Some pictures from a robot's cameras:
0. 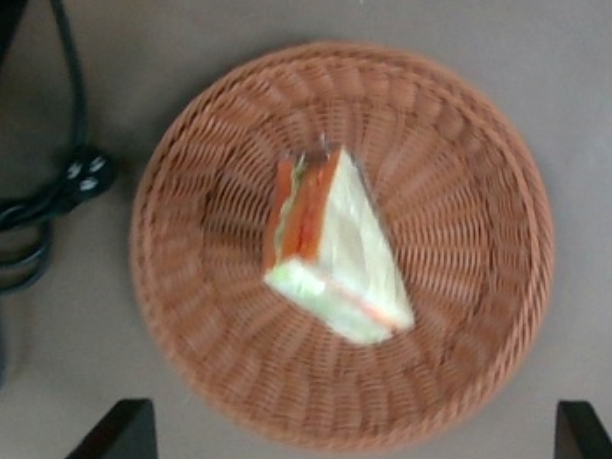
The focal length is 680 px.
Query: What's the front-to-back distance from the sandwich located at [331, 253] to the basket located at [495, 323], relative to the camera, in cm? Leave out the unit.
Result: 8.1
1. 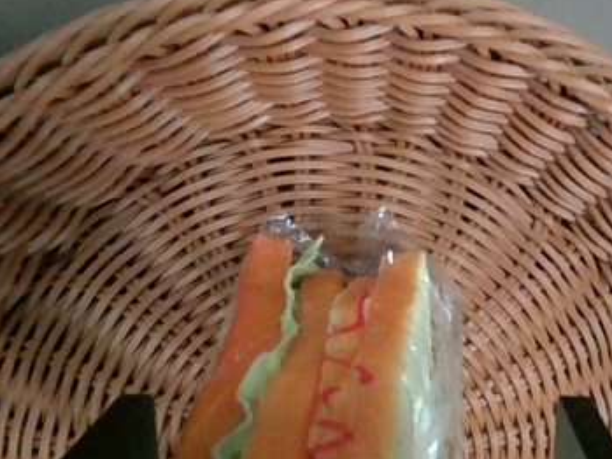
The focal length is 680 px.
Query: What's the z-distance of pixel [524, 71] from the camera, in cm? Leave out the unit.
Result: 17.9
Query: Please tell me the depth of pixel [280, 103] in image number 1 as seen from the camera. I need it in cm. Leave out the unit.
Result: 20.9
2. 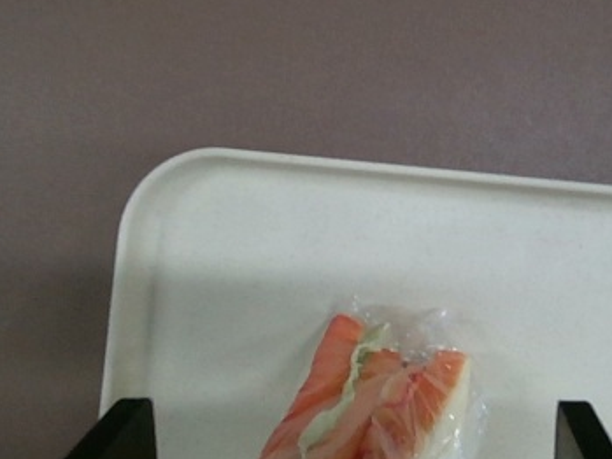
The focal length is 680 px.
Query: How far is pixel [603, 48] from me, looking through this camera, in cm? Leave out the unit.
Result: 24.1
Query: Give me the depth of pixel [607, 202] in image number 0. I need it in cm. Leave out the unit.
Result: 49.4
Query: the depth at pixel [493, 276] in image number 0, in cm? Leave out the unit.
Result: 50.1
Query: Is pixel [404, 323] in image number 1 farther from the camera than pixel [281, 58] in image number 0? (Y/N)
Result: N
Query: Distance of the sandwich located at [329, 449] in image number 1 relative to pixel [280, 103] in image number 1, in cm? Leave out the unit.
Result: 11.1
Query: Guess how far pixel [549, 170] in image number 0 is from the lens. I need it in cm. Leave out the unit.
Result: 49.4
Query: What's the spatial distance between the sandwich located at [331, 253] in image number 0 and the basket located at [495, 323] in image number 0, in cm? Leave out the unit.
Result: 15.7
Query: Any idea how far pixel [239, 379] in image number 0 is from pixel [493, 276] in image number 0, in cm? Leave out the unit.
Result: 20.5
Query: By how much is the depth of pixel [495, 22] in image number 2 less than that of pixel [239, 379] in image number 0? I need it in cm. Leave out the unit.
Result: 27.8
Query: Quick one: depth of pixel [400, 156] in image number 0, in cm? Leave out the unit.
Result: 48.9
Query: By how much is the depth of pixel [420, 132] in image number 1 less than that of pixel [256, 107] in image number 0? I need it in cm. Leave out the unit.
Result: 26.8
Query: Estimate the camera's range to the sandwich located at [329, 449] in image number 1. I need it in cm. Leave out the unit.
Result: 13.4
